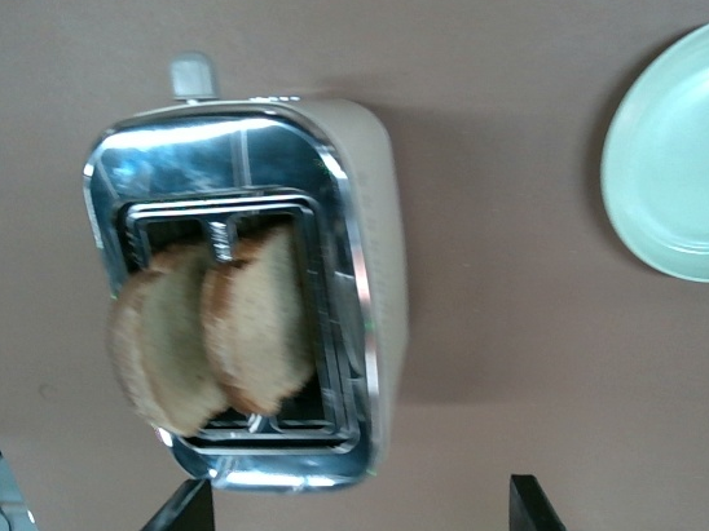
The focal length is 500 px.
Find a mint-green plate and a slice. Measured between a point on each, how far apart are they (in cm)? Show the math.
Mint-green plate: at (704, 158), depth ≈ 38.9 cm
Slice: at (255, 324), depth ≈ 26.1 cm
Gap in the image plane ≈ 33.8 cm
Depth gap = 38.9 - 26.1 = 12.8 cm
Total distance = √(gap in the image plane² + depth gap²) = √(33.8² + 12.8²) = 36.1 cm
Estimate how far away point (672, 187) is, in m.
0.399
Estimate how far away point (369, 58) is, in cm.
39.2
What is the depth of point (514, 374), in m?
0.486
